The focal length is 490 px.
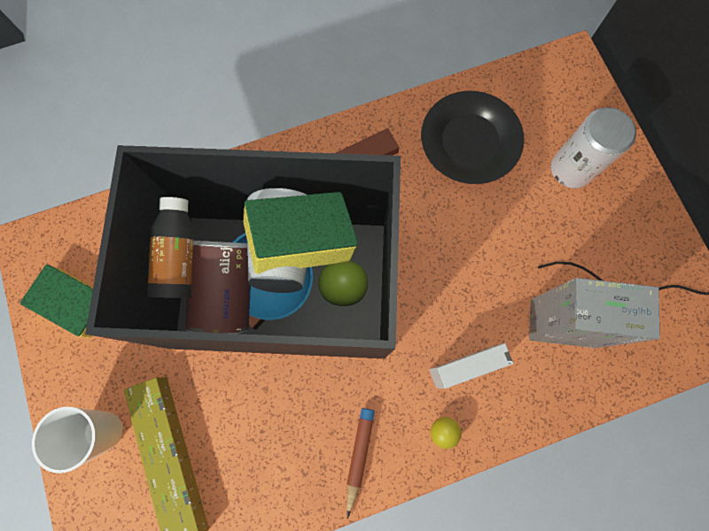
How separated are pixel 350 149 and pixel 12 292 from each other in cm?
53.3

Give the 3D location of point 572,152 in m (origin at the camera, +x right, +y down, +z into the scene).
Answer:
(0.297, -0.154, 0.669)

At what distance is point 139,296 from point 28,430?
3.367 feet

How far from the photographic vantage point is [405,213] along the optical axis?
731 mm

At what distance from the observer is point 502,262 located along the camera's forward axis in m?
0.713

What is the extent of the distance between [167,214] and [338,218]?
189 mm

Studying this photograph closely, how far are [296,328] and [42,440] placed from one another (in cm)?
33.1

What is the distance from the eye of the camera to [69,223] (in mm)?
733

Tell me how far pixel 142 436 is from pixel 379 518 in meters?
0.813

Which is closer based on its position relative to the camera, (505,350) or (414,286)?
(505,350)

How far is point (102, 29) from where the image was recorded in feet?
5.171

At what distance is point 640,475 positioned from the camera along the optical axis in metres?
1.254

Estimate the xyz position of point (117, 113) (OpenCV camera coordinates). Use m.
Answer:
(-0.727, -0.466, 1.506)

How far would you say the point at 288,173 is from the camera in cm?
55.3

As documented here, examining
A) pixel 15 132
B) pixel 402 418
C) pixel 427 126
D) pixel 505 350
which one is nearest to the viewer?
pixel 505 350

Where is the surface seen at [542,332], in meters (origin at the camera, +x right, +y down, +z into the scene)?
(0.244, 0.087, 0.636)

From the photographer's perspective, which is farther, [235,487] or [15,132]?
[15,132]

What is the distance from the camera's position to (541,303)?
0.651 metres

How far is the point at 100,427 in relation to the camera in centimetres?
59.5

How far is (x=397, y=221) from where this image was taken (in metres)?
0.498

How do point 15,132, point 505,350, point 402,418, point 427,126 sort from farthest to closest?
point 15,132
point 427,126
point 402,418
point 505,350

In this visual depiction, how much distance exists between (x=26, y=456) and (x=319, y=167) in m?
1.260

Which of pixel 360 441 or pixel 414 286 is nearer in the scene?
pixel 360 441
